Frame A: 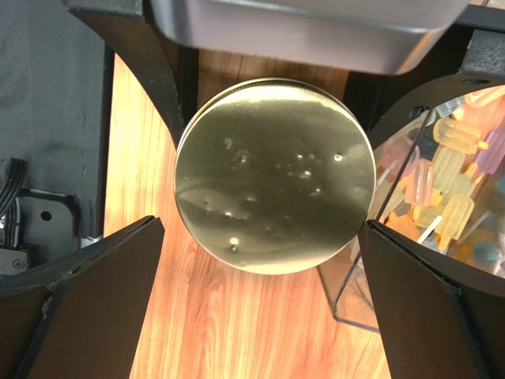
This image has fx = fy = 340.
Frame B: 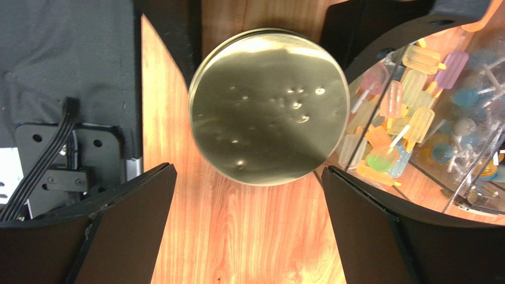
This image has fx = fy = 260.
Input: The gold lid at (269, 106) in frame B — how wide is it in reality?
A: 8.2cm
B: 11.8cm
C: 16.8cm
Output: A
